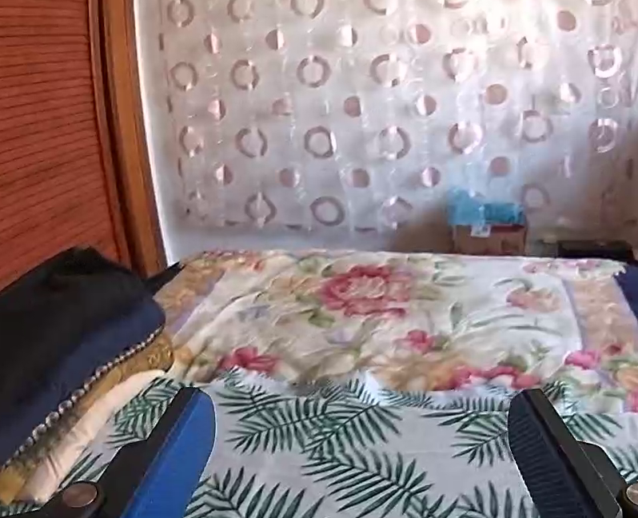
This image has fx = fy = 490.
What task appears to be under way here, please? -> Possibly handling or arranging bedding
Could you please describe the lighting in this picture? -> Soft light through a curtain
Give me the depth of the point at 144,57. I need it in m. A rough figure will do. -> 2.1 m.
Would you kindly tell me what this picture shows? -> A two-fingered gripper is held over a bed with floral and leaf-patterned bedding, beside a pile of folded fabrics and in front of a sheer curtain with circles on it.
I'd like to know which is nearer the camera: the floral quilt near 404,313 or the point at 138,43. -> The floral quilt near 404,313.
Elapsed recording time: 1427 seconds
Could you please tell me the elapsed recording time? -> 1427 seconds
